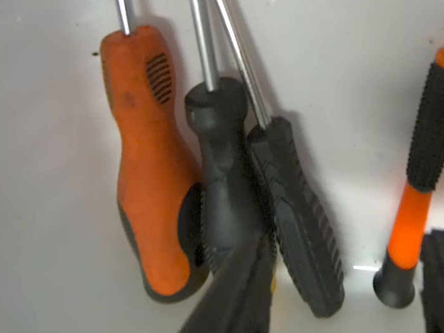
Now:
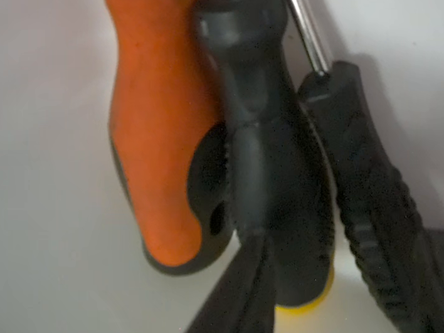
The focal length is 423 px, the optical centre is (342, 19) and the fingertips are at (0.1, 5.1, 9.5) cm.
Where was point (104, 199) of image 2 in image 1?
[111, 254]
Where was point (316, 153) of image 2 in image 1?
[269, 191]
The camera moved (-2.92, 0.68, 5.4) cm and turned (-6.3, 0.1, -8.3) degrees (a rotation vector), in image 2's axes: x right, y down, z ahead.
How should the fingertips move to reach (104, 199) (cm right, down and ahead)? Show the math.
In image 1: (111, 254)
Lens distortion: small, but non-square pixels can throw off triangulation
Depth ≈ 11.6 cm
Right of the camera ≈ -6.6 cm
Down from the camera ≈ 4.6 cm
Offset = (right, down, depth) - fingertips = (-6.6, 4.6, 11.6) - (0.1, 5.1, 9.5) = (-6.7, -0.5, 2.1) cm
Is that point where the fingertips would close? no
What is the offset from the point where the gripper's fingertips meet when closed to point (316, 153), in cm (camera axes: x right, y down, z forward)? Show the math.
In image 1: (269, 191)
Lens distortion: small
With the camera's turn undone = (269, 191) rotated by (6.3, -0.1, 8.3) degrees = (251, 127)
Shift in x = 251 - 316 = -65 px
Pixels from centre = 251 - 342 = -91 px
Depth = (focal length * move right - pixels from centre * move ahead) / shift = (423 * (-2.92) - (-91) * 5.4) / (-65) = (-1235.16 - (-491.4)) / (-65) = -743.76 / (-65) = 11.4 cm
Right of the camera ≈ -0.7 cm
Down from the camera ≈ 3.4 cm
Offset = (right, down, depth) - fingertips = (-0.7, 3.4, 11.4) - (0.1, 5.1, 9.5) = (-0.8, -1.7, 1.9) cm
Is that point where the fingertips would close? no
